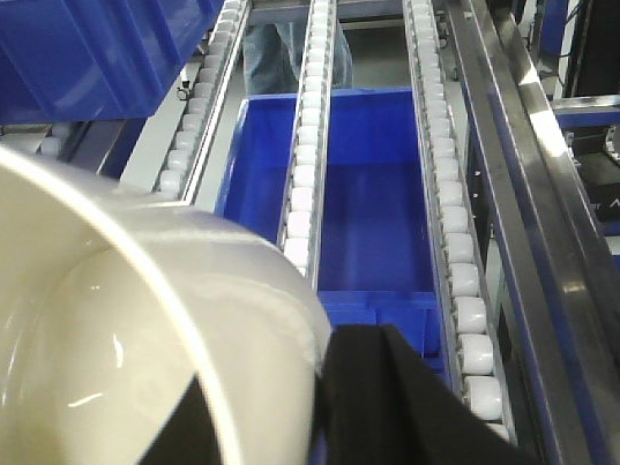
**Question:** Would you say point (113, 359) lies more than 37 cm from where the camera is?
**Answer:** No

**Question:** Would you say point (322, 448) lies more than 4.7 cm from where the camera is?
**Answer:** Yes

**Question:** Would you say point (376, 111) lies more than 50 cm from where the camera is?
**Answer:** Yes

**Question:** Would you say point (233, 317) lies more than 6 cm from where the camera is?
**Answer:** Yes

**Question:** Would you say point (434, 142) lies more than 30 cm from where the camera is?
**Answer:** Yes

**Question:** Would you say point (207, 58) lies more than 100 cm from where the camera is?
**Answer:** No

